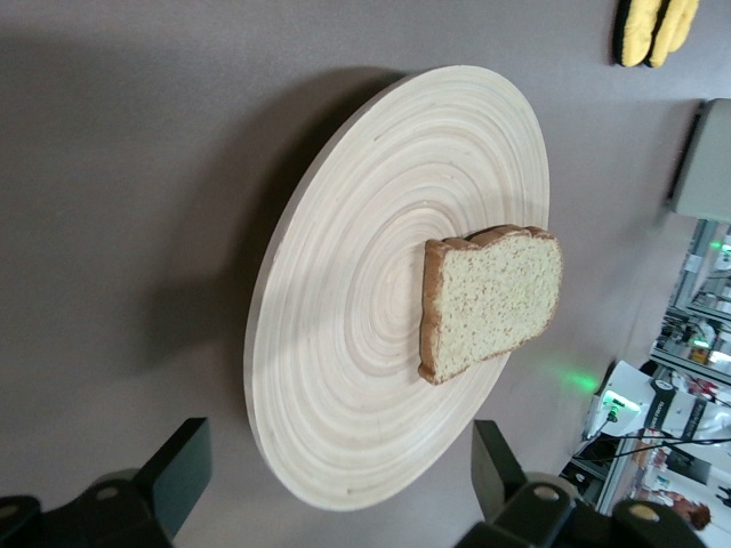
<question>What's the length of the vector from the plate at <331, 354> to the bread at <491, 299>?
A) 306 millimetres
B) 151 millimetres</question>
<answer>B</answer>
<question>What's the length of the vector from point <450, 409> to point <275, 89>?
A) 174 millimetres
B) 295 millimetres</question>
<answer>B</answer>
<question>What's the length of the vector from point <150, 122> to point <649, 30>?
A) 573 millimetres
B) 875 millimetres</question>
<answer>A</answer>
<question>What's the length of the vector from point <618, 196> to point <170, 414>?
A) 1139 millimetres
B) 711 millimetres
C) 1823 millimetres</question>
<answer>B</answer>
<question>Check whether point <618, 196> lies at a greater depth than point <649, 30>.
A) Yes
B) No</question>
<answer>A</answer>
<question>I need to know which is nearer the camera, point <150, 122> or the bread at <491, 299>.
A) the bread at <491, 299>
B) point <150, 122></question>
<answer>B</answer>
